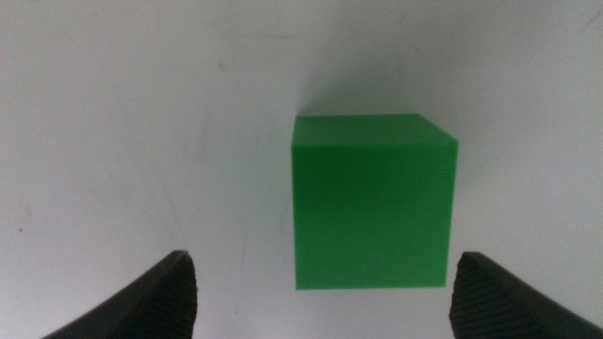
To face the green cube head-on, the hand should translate 16 millimeters right and 17 millimeters up.
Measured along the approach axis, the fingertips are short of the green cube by 19 millimeters.
